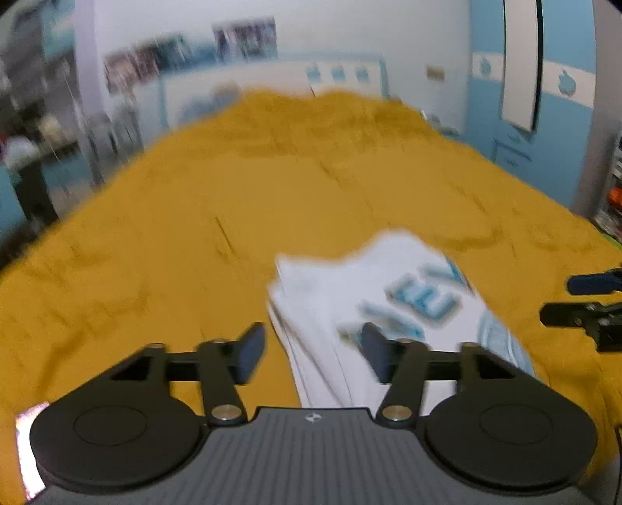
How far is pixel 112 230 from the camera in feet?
1.83

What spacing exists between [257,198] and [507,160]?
1887 millimetres

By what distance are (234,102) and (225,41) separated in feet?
2.02

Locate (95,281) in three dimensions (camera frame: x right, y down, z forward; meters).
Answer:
(-0.390, 0.043, 0.406)

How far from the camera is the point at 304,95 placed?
1.73 meters

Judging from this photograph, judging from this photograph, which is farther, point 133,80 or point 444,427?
point 133,80

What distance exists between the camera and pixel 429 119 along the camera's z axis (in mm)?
1687

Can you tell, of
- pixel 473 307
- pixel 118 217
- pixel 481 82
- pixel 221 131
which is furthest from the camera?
pixel 481 82

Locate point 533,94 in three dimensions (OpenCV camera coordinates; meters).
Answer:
(1.374, -1.015, 1.170)

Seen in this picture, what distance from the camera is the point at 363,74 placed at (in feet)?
5.55

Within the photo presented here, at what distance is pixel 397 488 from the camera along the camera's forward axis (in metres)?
0.04

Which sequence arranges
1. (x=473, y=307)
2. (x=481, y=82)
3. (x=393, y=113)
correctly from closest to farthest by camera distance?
(x=473, y=307), (x=393, y=113), (x=481, y=82)

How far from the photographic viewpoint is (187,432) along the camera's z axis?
0.05 meters

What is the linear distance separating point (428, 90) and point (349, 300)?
7.058ft

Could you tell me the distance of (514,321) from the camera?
0.986 ft

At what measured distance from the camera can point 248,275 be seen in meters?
0.42

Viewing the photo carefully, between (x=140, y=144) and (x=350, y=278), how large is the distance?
6.243ft

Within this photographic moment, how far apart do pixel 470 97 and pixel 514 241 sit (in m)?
2.06

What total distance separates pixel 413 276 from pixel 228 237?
0.33 m

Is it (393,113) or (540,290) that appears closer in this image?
(540,290)

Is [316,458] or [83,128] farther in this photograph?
[83,128]

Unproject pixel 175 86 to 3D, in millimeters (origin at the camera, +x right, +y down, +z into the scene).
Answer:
(-945, -1173, 1549)

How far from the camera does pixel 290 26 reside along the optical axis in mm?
1458
